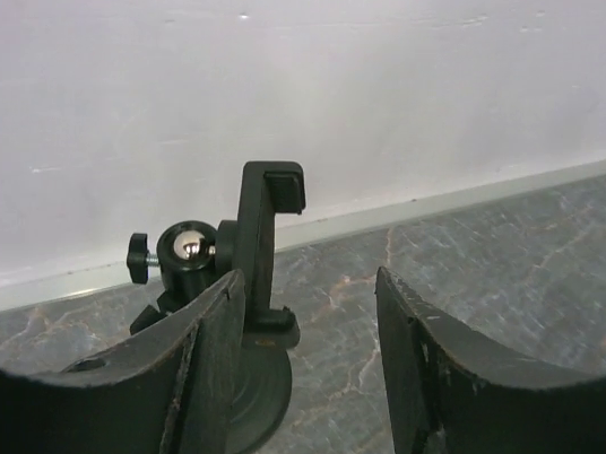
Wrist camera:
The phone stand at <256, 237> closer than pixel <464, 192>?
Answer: Yes.
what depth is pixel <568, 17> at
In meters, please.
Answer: Approximately 0.344 meters.
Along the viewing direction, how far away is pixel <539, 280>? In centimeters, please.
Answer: Approximately 40.7 centimeters.
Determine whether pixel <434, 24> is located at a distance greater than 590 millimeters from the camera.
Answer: No.
